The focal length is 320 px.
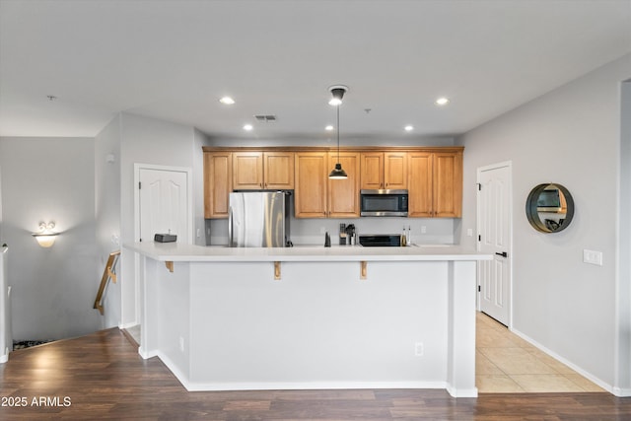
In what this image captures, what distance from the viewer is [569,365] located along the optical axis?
308cm

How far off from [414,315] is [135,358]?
2.75 metres

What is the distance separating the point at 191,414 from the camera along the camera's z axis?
92.7 inches

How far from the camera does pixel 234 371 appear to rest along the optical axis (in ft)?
8.80

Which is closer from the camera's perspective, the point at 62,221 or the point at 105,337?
the point at 105,337

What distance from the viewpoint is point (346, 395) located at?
257 centimetres

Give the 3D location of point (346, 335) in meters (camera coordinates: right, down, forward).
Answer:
(0.26, 1.03, 2.68)

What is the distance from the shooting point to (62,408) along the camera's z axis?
245 cm

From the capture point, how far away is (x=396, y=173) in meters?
5.26

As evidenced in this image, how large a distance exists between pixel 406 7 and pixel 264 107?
2.26 metres

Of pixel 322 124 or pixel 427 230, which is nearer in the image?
pixel 322 124

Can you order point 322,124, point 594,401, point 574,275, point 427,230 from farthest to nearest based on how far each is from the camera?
1. point 427,230
2. point 322,124
3. point 574,275
4. point 594,401

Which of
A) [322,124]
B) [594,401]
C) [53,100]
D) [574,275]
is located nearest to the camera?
[594,401]

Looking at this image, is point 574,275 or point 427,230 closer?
point 574,275

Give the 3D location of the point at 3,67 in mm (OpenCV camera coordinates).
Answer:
(-2667, -1222, 2773)

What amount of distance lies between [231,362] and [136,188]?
273cm

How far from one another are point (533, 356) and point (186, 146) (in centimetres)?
497

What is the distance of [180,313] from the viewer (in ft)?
9.28

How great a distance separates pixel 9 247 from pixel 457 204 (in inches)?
289

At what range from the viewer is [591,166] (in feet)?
9.46

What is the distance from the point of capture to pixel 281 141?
557 centimetres

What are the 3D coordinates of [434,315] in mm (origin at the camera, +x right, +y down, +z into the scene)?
(979, 861, 2674)

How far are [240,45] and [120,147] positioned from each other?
8.57ft
